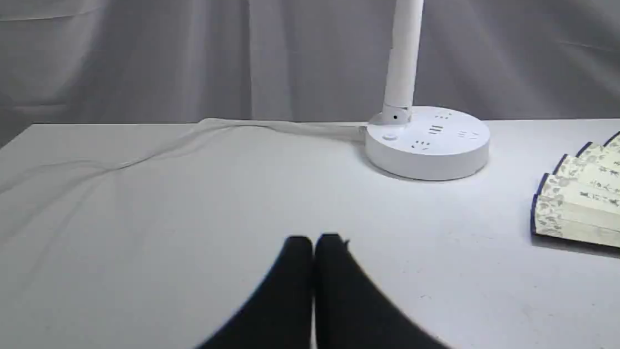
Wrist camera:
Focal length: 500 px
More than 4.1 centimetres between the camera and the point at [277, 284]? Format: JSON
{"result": true}

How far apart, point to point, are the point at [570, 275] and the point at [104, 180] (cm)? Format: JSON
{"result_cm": 48.6}

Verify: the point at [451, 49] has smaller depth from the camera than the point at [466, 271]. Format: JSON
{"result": false}

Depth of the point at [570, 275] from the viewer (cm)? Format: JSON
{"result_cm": 42.1}

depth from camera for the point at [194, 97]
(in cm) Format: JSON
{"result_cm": 150.7}

